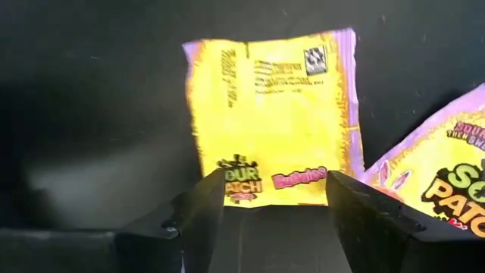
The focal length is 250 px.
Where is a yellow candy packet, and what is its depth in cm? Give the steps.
Pixel: (271, 97)
Edges: (193, 125), (357, 115)
Apparent size = sqrt((357 - 193)**2 + (125 - 115)**2) = 164 px
Real size ~ 8.3 cm
Depth = focal length * real size / apparent size = 250 * 8.3 / 164 = 12.7 cm
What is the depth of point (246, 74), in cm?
12.2
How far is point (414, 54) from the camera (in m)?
0.12
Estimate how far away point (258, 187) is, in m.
0.13
